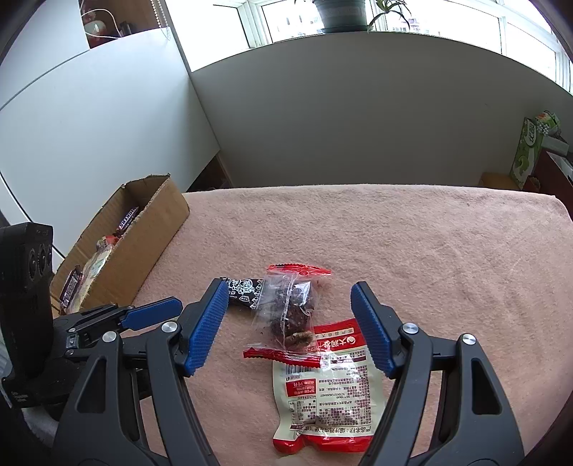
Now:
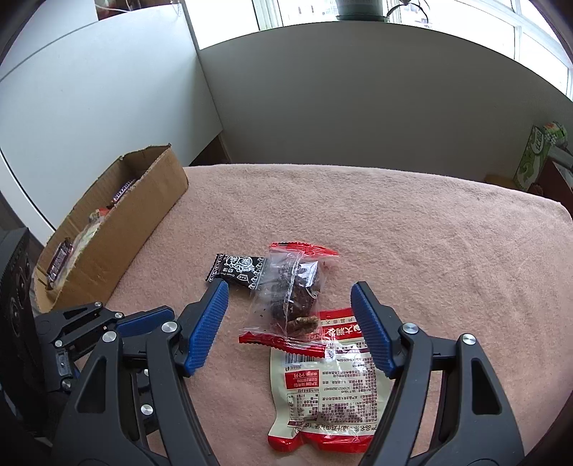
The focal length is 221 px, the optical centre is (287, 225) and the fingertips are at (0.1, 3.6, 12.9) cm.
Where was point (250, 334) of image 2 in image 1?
[253, 349]
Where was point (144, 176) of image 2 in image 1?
[147, 207]
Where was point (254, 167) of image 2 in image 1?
[250, 191]
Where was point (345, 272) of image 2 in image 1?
[338, 289]
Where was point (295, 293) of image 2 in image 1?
[290, 311]
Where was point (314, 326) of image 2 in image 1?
[309, 340]
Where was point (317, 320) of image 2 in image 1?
[312, 334]
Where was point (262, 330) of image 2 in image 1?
[263, 345]
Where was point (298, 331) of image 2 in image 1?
[295, 345]
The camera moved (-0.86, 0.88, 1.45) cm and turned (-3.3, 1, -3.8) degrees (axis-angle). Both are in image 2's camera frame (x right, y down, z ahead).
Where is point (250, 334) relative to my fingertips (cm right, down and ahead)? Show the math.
In image 1: (253, 349)
Lens distortion: too large to triangulate
Depth by eye ≈ 12.5 cm
Right of the camera ≈ -2.3 cm
Down from the camera ≈ 6.8 cm
Offset = (right, down, depth) - fingertips = (-2.3, 6.8, 12.5) - (0.1, 3.6, 12.9) = (-2.4, 3.2, -0.4) cm
Between the fingers? no
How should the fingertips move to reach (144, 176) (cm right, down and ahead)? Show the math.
In image 1: (147, 207)
Lens distortion: too large to triangulate
Depth by eye ≈ 19.6 cm
Right of the camera ≈ -15.3 cm
Down from the camera ≈ -5.2 cm
Offset = (right, down, depth) - fingertips = (-15.3, -5.2, 19.6) - (0.1, 3.6, 12.9) = (-15.4, -8.8, 6.7) cm
Between the fingers? no
